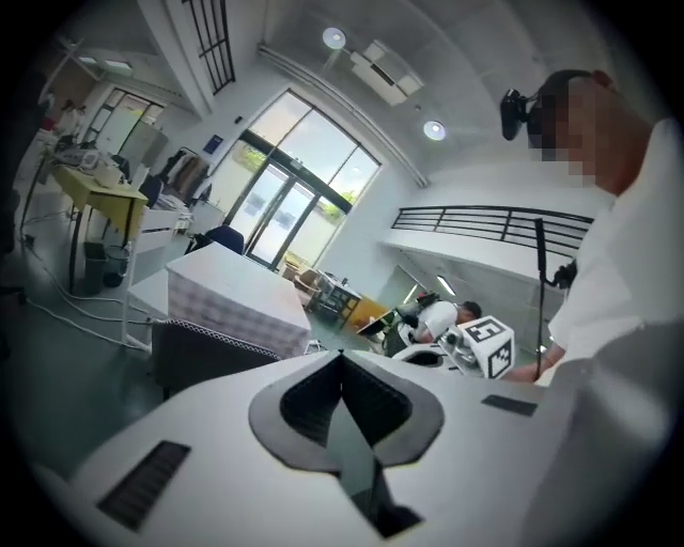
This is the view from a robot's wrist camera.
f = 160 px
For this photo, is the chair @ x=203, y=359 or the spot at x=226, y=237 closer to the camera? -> the chair @ x=203, y=359
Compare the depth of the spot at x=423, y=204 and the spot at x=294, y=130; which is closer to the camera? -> the spot at x=294, y=130
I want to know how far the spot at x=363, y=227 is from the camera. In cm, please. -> 449 cm
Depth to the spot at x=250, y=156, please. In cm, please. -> 314 cm
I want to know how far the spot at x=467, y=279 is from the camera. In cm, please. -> 349 cm
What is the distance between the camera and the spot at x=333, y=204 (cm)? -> 422 cm
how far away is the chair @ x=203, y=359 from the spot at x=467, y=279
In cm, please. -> 477 cm
